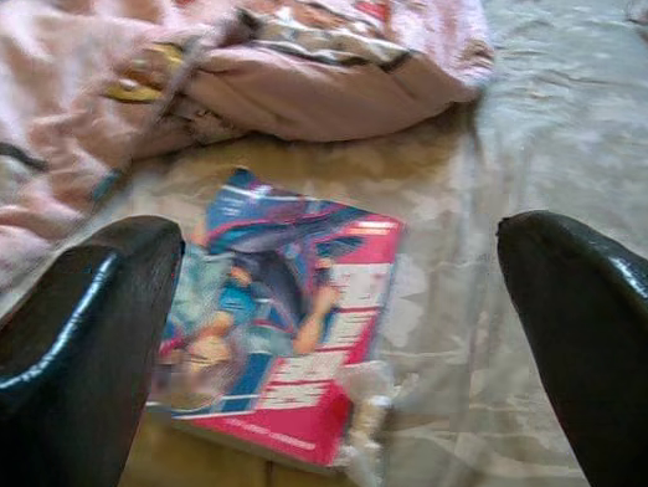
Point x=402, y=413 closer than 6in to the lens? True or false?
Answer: False.
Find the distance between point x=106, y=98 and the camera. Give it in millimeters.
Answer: Its depth is about 401mm.
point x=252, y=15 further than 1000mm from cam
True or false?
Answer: False.
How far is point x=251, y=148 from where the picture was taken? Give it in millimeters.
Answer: About 462mm from the camera.
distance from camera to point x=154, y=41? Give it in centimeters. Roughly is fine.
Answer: Point x=154, y=41 sits about 44cm away.
